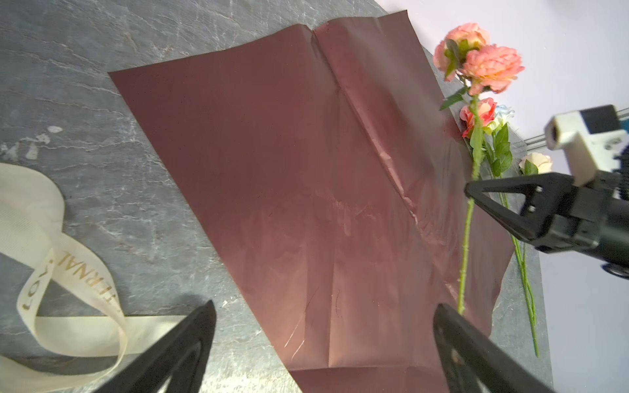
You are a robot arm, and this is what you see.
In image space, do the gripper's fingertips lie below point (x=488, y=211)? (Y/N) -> Y.
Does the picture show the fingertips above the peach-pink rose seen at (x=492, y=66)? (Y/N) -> N.
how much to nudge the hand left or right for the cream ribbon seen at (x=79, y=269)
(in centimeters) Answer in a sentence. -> Lining my fingers up with the cream ribbon seen at (x=79, y=269) takes a sideways move of 17.3 centimeters left.
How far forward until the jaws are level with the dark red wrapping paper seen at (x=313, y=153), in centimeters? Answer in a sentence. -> The forward distance from the fingertips along the gripper's pointing direction to the dark red wrapping paper seen at (x=313, y=153) is 22.1 centimeters.
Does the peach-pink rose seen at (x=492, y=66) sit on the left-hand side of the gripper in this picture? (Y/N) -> N
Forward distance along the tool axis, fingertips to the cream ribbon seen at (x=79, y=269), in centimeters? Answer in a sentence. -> Along where the gripper points, the separation between its tips and the cream ribbon seen at (x=79, y=269) is 6.2 centimeters.
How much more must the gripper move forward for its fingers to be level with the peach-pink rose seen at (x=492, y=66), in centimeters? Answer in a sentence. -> The forward offset of the peach-pink rose seen at (x=492, y=66) from the gripper's fingertips along the tool axis is 24.8 centimeters.
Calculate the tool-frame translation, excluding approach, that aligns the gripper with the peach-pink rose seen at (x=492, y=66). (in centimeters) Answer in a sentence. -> In gripper coordinates, pointing the fingers straight at the peach-pink rose seen at (x=492, y=66) calls for a shift of 22.1 centimeters right and 9.7 centimeters up.
